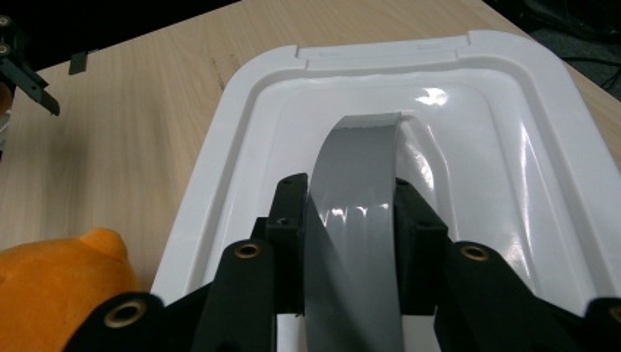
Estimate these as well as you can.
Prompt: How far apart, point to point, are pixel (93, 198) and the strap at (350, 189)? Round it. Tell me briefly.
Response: Measured in 3D, the distance from pixel (93, 198) to the strap at (350, 189) is 0.32 m.

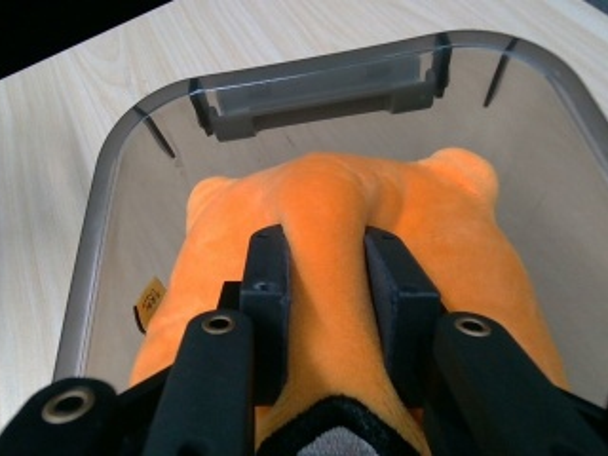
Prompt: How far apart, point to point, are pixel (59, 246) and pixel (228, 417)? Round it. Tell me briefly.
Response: Measured in 3D, the distance from pixel (59, 246) to pixel (228, 417) is 0.28 m.

